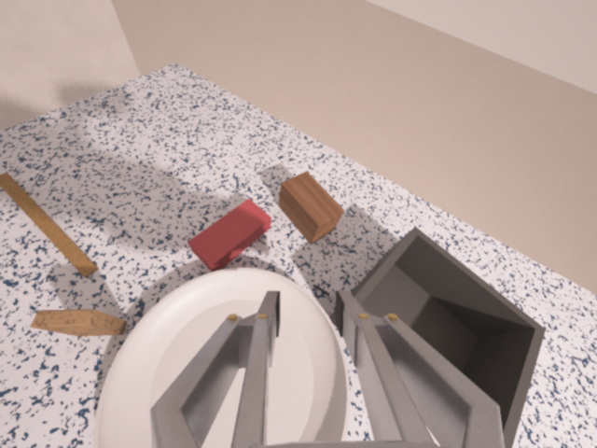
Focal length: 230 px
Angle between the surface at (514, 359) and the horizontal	90°
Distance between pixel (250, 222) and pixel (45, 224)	8.5 in
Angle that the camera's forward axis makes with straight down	33°
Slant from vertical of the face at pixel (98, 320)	0°
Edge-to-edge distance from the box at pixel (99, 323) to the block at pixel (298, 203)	7.7 in
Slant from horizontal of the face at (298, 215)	90°
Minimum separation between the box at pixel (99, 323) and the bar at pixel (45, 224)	1.7 in
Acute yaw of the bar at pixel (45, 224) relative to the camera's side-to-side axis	38°
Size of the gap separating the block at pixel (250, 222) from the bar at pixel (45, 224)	3.5 in
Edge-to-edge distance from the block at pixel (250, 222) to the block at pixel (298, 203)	1.1 in
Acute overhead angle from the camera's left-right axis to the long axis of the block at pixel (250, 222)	49°
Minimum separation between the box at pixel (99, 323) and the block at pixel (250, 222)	3.2 in
